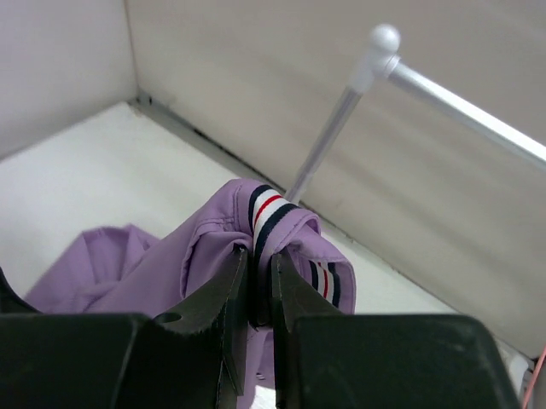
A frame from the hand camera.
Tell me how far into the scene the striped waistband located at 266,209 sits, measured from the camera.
approximately 15 centimetres
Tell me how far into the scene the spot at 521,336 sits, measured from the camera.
approximately 70 centimetres
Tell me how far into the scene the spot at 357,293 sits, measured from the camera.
approximately 70 centimetres
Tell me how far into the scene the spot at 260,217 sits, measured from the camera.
approximately 15 centimetres
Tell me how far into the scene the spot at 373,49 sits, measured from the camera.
approximately 32 centimetres
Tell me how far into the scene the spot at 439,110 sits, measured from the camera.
approximately 32 centimetres
